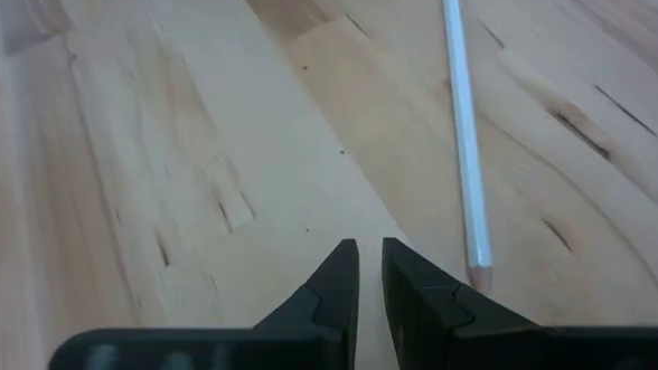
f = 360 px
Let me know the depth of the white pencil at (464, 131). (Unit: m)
~0.141 m.
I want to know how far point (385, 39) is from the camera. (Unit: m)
~0.168 m.
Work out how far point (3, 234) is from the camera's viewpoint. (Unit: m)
~0.149 m.
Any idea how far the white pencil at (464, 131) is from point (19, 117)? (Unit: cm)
~20.8 cm.
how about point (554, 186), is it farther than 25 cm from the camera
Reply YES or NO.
NO.
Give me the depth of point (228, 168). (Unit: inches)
~5.8 in.
